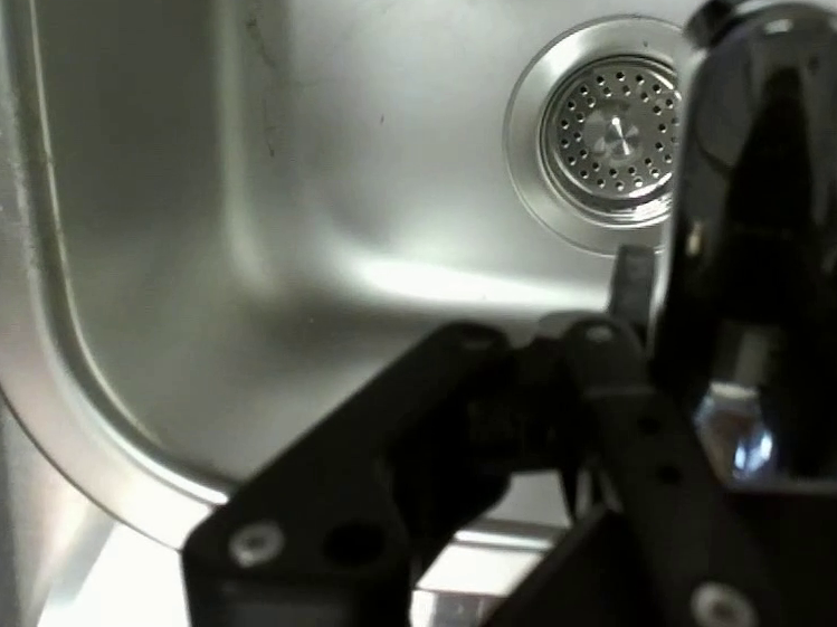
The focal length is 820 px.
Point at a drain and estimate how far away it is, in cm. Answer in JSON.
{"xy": [596, 105], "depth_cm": 41.4}
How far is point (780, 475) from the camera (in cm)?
13.6
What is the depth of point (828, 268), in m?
0.13
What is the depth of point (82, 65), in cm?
28.6
